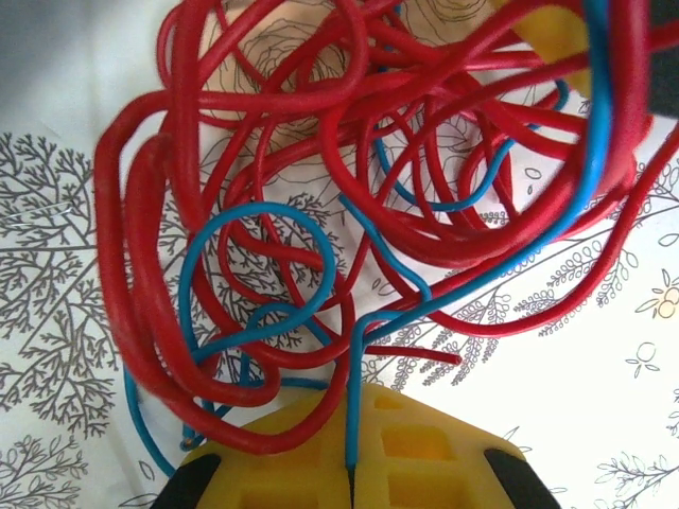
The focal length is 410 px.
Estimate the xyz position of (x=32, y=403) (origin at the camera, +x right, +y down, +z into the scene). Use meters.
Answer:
(-0.062, 0.030, 0.082)

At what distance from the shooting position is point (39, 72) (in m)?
0.077

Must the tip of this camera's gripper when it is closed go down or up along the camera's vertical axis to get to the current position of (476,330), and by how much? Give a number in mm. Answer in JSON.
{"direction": "up", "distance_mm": 18}

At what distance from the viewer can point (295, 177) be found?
88 millimetres

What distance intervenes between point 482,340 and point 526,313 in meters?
0.014

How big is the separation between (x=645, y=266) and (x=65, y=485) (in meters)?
0.146

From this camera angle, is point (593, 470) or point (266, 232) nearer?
point (266, 232)

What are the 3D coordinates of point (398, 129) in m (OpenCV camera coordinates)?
(0.012, -0.027, 0.090)

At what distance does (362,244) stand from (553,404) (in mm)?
66

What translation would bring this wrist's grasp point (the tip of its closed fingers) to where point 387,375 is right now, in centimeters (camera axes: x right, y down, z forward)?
(0.9, -0.6, 0.2)

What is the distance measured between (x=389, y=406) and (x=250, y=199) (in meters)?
0.050

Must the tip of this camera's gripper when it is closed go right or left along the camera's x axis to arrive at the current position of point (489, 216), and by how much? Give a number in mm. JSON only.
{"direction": "right", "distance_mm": 33}

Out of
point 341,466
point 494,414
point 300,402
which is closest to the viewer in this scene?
point 341,466

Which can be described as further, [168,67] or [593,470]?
[593,470]

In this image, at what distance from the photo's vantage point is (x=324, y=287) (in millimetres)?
71

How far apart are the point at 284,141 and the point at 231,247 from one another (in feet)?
0.082

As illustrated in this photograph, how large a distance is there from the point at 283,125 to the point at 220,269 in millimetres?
33

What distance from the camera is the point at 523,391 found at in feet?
0.339

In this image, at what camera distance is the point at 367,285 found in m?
0.093

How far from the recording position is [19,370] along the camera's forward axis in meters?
0.081

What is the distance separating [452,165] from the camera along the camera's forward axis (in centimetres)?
9.5

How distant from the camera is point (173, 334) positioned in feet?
0.154

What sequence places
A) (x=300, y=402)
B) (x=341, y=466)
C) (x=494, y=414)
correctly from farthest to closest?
(x=494, y=414) → (x=300, y=402) → (x=341, y=466)

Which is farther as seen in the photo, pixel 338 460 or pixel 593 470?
pixel 593 470

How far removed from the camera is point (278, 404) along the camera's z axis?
9.2 cm

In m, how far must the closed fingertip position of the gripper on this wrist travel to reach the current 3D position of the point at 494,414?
0.037

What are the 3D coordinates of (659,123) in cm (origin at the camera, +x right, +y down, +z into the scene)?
(8.1, -3.4, 10.4)
